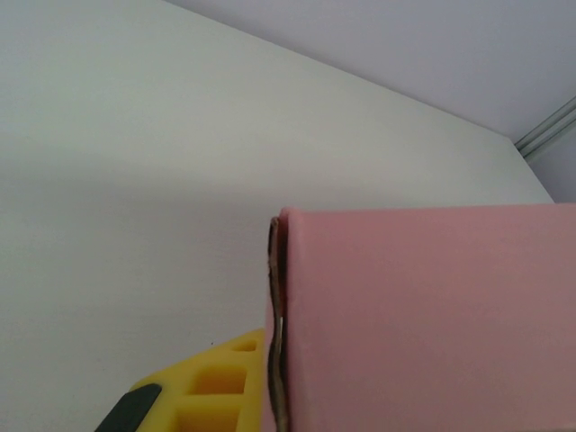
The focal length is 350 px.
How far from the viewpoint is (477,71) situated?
0.634 m

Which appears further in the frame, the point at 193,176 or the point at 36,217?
the point at 193,176

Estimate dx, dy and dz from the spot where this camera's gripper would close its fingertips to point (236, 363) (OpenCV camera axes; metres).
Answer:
(-0.012, -0.005, -0.022)

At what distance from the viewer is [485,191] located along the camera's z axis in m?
0.540

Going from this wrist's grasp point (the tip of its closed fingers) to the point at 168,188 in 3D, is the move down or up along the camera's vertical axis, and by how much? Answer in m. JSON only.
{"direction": "up", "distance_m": 0.057}

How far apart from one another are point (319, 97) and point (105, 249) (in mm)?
341

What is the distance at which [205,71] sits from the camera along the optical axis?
39.4 centimetres

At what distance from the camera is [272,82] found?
44.2cm

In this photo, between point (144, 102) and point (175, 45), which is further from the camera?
point (175, 45)

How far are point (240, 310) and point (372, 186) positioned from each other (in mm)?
231

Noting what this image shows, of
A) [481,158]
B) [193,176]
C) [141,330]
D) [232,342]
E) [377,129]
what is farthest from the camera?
[481,158]

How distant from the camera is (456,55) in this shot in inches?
23.74

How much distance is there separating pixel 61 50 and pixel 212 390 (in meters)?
0.359

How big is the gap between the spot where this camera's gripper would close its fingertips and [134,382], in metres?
0.150

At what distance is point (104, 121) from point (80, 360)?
19.2cm

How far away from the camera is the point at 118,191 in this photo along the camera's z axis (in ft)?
0.862

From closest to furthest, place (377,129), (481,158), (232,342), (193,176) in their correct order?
(232,342) → (193,176) → (377,129) → (481,158)

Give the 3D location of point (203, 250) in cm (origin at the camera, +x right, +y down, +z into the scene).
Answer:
(-6.1, 2.6, 26.7)

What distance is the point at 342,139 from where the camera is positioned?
441mm

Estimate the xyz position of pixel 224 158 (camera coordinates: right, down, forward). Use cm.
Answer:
(-5.6, -5.4, 33.1)

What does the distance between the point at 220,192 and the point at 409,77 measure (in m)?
0.481

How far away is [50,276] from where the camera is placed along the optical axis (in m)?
0.210

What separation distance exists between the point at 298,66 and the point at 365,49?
150 mm

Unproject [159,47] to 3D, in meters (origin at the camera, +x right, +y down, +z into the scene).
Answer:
(-0.136, -0.184, 0.382)

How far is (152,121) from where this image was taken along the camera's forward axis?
31.7 centimetres

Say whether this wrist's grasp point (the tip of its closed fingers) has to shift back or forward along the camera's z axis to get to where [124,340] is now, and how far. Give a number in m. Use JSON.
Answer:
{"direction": "forward", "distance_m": 0.116}

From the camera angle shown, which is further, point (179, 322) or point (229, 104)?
point (229, 104)
